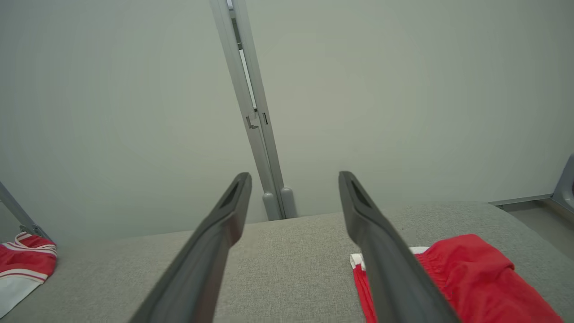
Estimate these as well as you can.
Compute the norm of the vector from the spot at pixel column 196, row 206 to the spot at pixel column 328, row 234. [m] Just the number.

0.48

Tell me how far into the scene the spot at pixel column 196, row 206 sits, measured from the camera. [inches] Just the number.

27

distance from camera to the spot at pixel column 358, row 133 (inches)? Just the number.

22

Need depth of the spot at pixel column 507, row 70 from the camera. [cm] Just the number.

44

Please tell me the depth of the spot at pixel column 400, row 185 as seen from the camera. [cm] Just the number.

61

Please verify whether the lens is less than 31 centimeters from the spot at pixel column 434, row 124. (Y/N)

N

